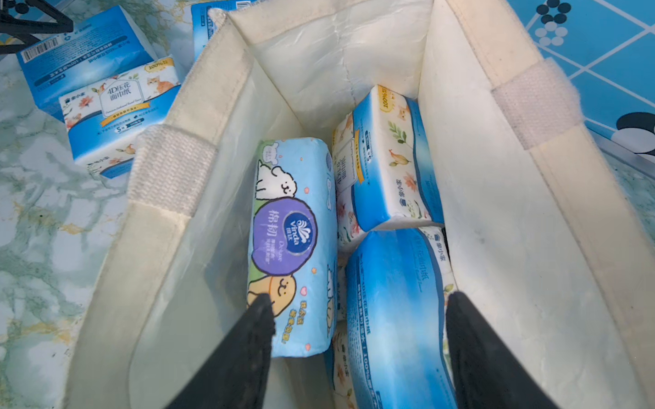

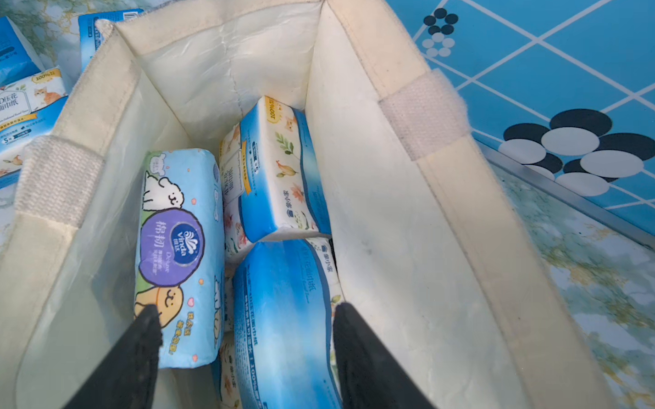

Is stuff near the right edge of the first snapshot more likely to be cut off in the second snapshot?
No
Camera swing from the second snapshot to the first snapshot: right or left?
Left
